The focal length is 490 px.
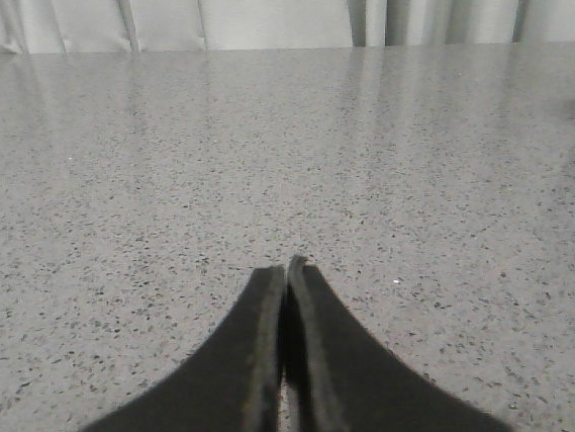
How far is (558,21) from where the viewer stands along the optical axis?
668mm

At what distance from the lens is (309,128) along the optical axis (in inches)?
15.62

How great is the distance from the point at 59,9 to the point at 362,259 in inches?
21.91

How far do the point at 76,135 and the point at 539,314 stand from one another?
0.344 metres

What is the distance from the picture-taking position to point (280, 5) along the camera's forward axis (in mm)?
617

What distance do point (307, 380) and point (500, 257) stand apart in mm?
194

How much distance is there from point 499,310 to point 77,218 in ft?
0.734

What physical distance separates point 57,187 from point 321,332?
0.911ft

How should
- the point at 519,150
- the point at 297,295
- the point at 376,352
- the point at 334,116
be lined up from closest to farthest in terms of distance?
1. the point at 376,352
2. the point at 297,295
3. the point at 519,150
4. the point at 334,116

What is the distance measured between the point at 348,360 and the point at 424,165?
0.915ft

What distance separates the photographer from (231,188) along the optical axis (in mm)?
311

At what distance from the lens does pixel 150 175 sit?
0.329m

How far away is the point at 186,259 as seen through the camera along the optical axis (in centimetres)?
24.8

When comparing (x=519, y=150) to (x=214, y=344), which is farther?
(x=519, y=150)

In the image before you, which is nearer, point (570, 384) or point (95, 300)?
point (570, 384)

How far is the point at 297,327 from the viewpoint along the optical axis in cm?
9.7

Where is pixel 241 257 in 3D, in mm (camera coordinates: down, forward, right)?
(21, 248, -23)

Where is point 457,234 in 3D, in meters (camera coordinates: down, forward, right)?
(0.009, 0.264, 0.090)

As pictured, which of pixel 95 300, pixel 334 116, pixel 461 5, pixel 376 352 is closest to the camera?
pixel 376 352

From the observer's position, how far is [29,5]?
60.7cm

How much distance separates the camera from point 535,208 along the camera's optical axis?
0.937 ft

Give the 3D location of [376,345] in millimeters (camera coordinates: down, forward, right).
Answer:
(21, 83, 14)
